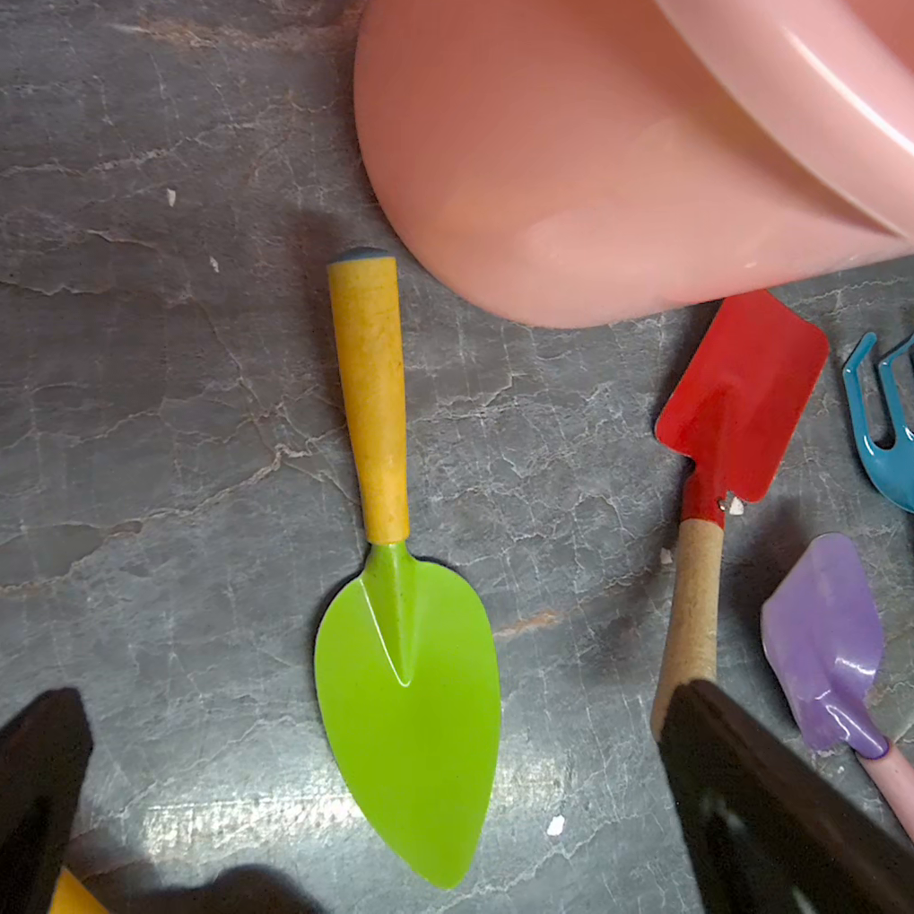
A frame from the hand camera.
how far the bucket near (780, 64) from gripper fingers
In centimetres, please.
10.5 cm, roughly.
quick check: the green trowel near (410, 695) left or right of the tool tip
Looks like right.
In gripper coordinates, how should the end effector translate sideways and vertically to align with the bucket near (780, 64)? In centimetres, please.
The in-plane displacement from the gripper axis to the bucket near (780, 64) amounts to 5.3 cm right and 8.6 cm up.
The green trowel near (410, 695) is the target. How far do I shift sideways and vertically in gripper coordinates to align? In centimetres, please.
Shift 1.3 cm right and 12.1 cm down.
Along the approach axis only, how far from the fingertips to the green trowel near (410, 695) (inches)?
Around 3.7 in to go.
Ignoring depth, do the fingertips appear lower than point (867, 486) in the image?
Yes.
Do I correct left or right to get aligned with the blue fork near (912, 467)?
It's right for the blue fork near (912, 467).
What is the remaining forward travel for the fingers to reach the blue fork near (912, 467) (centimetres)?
21.0 cm ahead.
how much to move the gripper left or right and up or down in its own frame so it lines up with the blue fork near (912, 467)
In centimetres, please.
The gripper should go 29.4 cm right and 10.5 cm down.
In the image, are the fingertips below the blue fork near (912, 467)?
Yes.
